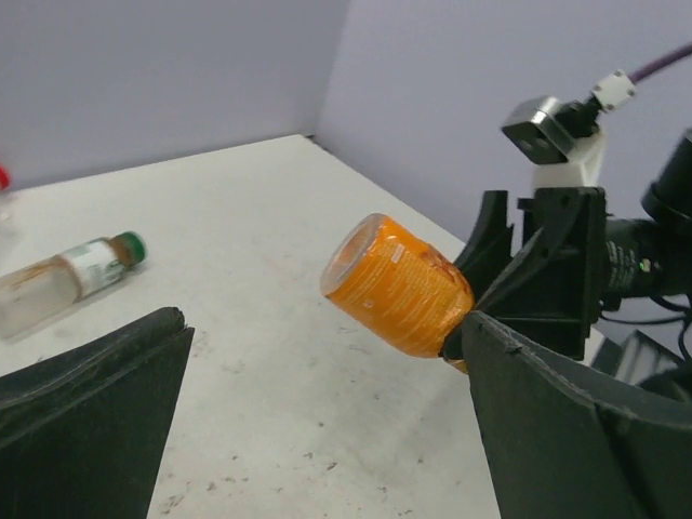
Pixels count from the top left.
Figure out the depth difference between the spot at [290, 125] and the closer spot at [263, 220]
A. 12.2 cm B. 25.1 cm C. 5.9 cm D. 2.9 cm
B. 25.1 cm
Figure out the depth difference between the spot at [105, 149] and the closer spot at [210, 320]
A. 14.3 cm B. 26.6 cm
A. 14.3 cm
Figure out the depth difference between the spot at [375, 138] and the closer spot at [680, 120]
A. 134.9 cm B. 31.7 cm C. 278.0 cm D. 65.4 cm
B. 31.7 cm
depth from camera for the spot at [318, 66]
A. 60.7 cm B. 39.4 cm C. 144.4 cm D. 93.6 cm
D. 93.6 cm
What's the distance between the spot at [680, 120] and the spot at [105, 149]?
A. 184.6 cm B. 82.0 cm C. 277.0 cm D. 123.1 cm
B. 82.0 cm
